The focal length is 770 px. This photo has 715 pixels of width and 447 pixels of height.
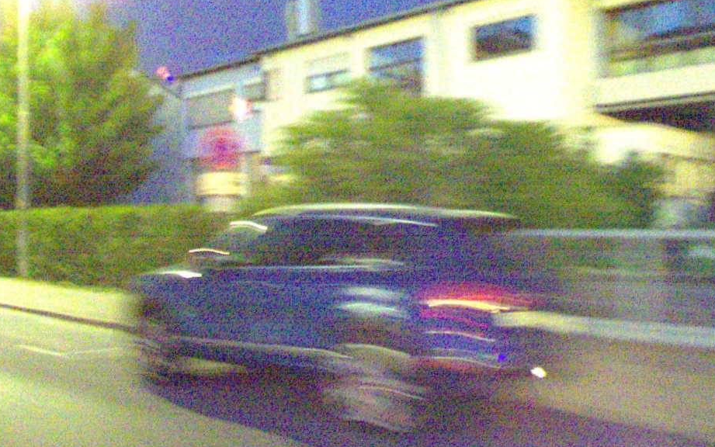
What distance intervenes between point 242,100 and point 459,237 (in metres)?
30.9

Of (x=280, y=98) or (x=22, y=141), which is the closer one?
(x=22, y=141)

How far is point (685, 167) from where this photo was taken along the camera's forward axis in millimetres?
22865

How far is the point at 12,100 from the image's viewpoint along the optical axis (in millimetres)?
23334

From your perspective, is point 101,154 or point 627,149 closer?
point 627,149

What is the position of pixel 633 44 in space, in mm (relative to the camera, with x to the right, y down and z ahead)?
(7972, -5048, 22713)

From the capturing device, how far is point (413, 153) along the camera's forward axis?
10982 mm

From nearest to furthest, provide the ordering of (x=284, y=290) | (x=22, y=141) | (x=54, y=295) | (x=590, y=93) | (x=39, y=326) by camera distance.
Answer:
(x=284, y=290)
(x=39, y=326)
(x=54, y=295)
(x=22, y=141)
(x=590, y=93)

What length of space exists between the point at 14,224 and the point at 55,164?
2.13 metres

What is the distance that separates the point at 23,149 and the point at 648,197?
1668 centimetres

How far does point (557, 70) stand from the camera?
22.4m

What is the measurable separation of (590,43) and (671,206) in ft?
17.4

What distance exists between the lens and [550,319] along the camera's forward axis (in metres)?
5.97

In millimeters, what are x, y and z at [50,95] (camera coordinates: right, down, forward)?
(-9113, -3719, 22594)

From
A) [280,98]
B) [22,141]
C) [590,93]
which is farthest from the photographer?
[280,98]

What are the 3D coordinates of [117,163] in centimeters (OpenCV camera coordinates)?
(-768, -186, 2444)

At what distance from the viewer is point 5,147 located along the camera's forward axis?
2240 cm

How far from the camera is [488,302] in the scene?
5.46 meters

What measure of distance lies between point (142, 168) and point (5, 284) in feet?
22.1

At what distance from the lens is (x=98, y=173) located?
24556 millimetres

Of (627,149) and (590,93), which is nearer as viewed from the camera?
(627,149)

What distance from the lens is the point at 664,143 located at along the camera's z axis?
71.0 feet

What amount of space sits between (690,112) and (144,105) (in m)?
18.8
